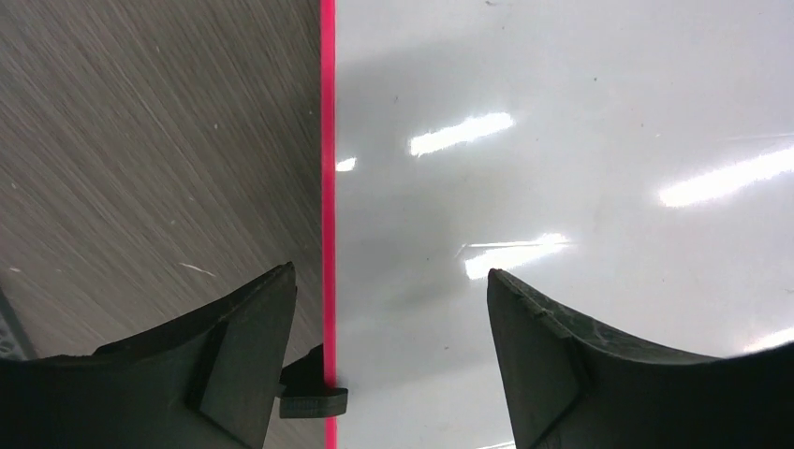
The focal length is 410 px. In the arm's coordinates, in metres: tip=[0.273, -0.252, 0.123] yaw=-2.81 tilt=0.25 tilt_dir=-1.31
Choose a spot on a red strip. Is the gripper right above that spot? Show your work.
Red strip: pixel (329, 228)
Spot straight below the gripper: (389, 222)
Offset right in the image ≈ -0.026 m
Offset up in the image ≈ -0.003 m
Image right, in the arm's axes = (cos(yaw), sin(yaw)) = (cos(-2.81), sin(-2.81)) = (-0.946, -0.326)
Image up, in the arm's axes = (-sin(yaw), cos(yaw)) = (0.326, -0.946)
Move = offset right * image right + offset up * image up = -0.026 * (-0.946, -0.326) + (-0.003) * (0.326, -0.946) = (0.024, 0.011) m
Goal = tip + move = (0.273, -0.252) + (0.024, 0.011) = (0.297, -0.241) m
Distance to move = sqrt(0.024^2 + 0.011^2) = 0.026 m
Lined up (within 0.02 m)? 0.026 >= 0.02, so no
